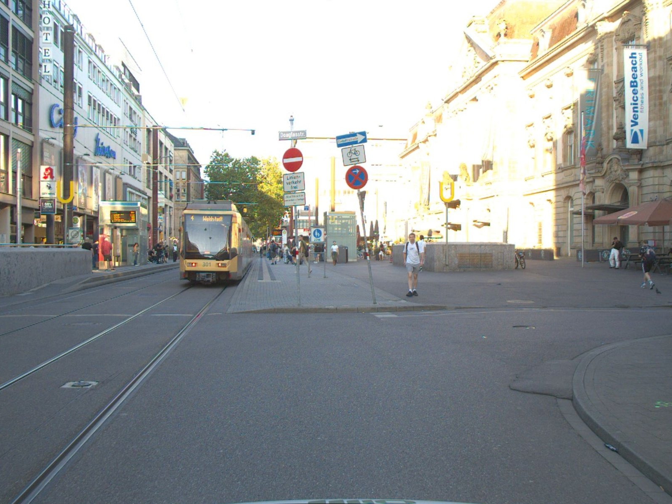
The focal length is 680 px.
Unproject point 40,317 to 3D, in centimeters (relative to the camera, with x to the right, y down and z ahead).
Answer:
(-664, 140, 1516)

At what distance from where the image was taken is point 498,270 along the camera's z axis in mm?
35013

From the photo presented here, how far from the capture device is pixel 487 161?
6721 cm

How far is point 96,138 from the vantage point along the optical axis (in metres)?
62.9

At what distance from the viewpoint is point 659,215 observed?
109ft

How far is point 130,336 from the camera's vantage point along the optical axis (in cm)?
1192

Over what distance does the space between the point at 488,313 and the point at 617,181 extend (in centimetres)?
3351

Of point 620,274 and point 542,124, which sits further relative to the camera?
point 542,124

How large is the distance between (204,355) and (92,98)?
188 feet

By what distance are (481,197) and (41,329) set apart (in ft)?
193

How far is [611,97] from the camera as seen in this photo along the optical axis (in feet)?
156

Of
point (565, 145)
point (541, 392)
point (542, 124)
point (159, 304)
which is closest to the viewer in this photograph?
point (541, 392)

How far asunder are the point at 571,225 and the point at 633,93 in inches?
584

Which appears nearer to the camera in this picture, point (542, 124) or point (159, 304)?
point (159, 304)

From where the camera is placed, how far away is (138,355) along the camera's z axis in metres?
9.74

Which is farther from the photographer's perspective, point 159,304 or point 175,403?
point 159,304

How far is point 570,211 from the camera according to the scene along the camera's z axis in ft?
182

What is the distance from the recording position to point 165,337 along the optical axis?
11829mm

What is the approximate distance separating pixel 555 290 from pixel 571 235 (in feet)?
112

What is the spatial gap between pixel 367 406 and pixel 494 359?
331 cm

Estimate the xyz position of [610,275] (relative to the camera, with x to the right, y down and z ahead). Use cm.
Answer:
(1230, 102, 3057)

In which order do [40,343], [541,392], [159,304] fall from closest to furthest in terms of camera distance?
[541,392] → [40,343] → [159,304]

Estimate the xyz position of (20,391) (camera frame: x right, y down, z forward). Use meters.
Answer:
(-3.49, 1.47, 7.47)
